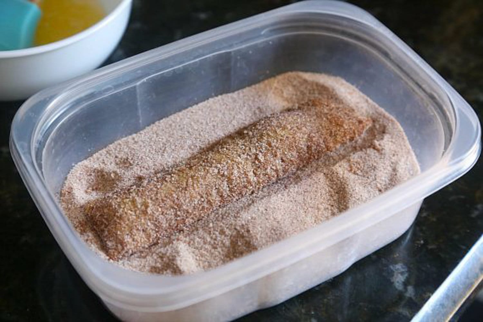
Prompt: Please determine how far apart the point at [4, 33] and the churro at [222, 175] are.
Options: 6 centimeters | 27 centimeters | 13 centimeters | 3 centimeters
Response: 13 centimeters

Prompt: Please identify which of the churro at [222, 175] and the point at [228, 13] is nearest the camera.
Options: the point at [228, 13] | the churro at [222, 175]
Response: the churro at [222, 175]

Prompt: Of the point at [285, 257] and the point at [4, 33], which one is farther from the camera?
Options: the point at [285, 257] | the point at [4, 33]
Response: the point at [4, 33]

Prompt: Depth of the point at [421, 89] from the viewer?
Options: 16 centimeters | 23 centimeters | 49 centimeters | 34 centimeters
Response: 49 centimeters

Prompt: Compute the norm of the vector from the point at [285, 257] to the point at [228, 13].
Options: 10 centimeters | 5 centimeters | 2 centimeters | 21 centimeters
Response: 21 centimeters

